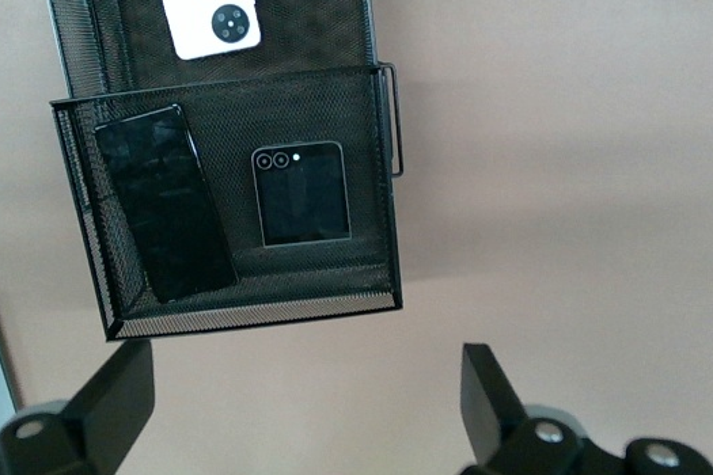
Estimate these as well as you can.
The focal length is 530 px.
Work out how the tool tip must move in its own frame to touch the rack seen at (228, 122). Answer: left by 83 millimeters, up by 63 millimeters, forward by 275 millimeters
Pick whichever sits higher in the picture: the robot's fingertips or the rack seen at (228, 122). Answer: the rack seen at (228, 122)
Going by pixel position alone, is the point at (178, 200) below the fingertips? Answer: no
